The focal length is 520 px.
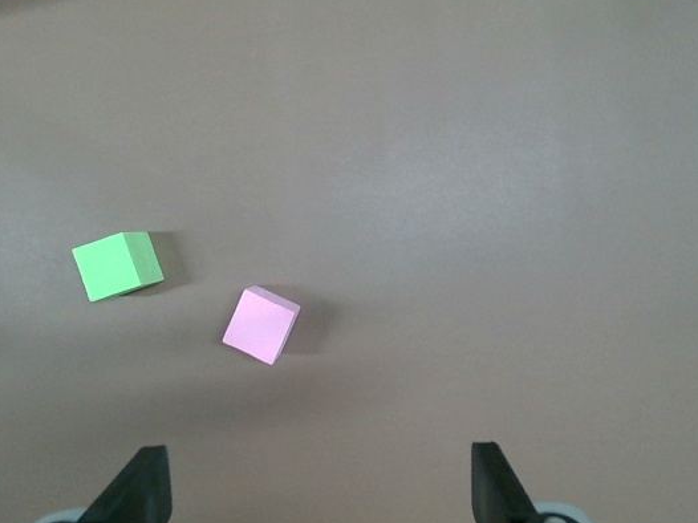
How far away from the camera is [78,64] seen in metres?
0.602

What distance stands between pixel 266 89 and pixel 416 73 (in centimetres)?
17.3

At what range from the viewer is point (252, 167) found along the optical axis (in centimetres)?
59.7

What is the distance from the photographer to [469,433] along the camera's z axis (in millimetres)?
596

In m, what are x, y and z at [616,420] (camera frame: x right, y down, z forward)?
(0.310, 0.184, 0.586)

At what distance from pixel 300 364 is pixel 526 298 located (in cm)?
27.3

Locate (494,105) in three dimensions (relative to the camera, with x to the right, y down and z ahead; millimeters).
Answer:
(165, -177, 581)

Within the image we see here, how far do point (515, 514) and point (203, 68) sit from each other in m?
0.594

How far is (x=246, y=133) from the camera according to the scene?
596 millimetres

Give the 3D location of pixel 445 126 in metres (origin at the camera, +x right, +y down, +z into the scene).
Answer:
(0.110, -0.154, 0.584)

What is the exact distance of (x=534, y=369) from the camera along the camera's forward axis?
0.589m

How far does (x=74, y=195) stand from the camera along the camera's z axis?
1.994ft

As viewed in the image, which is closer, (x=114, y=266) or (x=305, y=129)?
(x=114, y=266)

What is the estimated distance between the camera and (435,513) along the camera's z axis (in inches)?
23.64

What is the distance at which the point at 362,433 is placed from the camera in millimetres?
602

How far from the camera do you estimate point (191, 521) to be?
2.018ft

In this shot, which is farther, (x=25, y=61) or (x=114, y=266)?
(x=25, y=61)

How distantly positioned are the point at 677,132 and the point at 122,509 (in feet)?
2.143

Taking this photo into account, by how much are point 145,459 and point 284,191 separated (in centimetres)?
47.9

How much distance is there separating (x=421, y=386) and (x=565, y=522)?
504 mm
